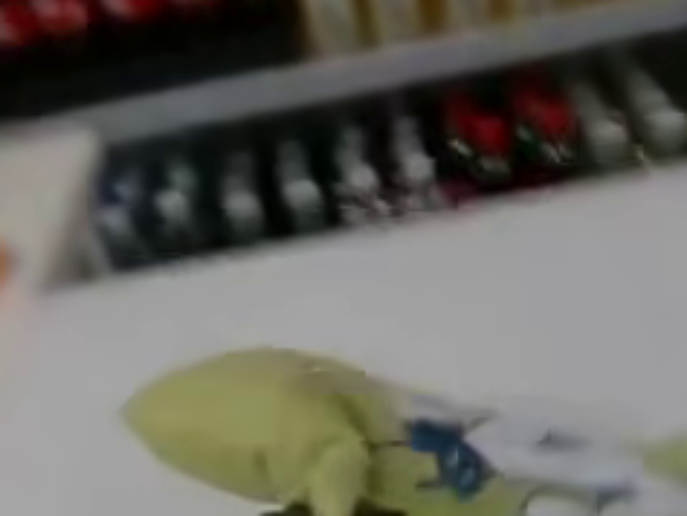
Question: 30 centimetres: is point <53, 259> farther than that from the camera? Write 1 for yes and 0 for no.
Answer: 1

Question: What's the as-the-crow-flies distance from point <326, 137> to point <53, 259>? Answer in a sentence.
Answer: It comes to 66.7 centimetres.

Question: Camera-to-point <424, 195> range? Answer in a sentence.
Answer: Its depth is about 113.0 centimetres.

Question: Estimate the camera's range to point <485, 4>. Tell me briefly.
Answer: Close to 105.1 centimetres.

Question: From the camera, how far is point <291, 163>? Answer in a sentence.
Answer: I'd estimate 120.5 centimetres.

